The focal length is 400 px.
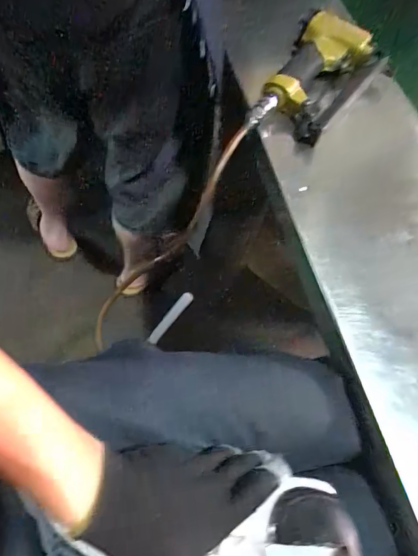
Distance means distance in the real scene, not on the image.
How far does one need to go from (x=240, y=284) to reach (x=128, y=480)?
25.3 cm

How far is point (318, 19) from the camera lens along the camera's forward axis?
57.8 cm

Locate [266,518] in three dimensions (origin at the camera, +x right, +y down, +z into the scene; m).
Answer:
(0.042, 0.180, 0.295)

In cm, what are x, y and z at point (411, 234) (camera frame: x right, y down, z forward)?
(22.6, -4.8, 47.0)

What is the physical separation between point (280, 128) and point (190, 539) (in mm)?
473

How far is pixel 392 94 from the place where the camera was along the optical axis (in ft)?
1.972

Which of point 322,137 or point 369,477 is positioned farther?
point 322,137

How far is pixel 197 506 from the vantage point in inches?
11.59

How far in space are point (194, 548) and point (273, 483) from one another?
76 millimetres

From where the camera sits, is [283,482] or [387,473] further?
[387,473]

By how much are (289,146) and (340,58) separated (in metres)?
0.160

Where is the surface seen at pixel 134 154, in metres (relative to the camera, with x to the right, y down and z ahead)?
(-0.122, -0.199, 0.655)

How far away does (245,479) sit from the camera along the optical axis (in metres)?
0.310

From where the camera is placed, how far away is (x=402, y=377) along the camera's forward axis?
37.8cm

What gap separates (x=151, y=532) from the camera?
0.282 m

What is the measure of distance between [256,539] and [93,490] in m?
0.125

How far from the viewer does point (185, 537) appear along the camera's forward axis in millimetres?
284

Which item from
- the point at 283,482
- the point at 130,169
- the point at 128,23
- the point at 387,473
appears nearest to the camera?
the point at 128,23

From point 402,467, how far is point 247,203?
1.064 ft

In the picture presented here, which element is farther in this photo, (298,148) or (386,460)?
(298,148)

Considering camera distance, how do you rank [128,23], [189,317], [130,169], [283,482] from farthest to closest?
[130,169] → [189,317] → [283,482] → [128,23]

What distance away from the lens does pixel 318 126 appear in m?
0.516

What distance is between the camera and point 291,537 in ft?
0.919
